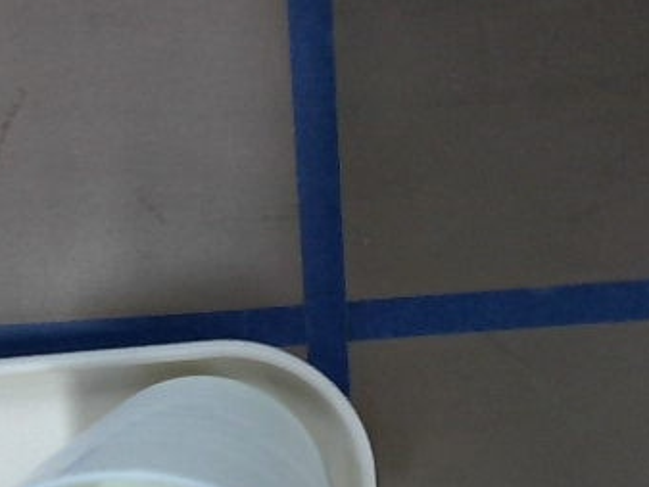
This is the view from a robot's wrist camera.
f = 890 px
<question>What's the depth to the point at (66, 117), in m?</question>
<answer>0.201 m</answer>
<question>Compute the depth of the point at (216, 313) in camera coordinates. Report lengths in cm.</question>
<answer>21.0 cm</answer>
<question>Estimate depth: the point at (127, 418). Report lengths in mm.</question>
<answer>187 mm</answer>
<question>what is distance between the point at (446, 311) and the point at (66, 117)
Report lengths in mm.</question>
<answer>98 mm</answer>
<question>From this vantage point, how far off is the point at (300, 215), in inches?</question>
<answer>8.2 in</answer>
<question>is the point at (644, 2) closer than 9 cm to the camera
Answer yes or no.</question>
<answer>No</answer>
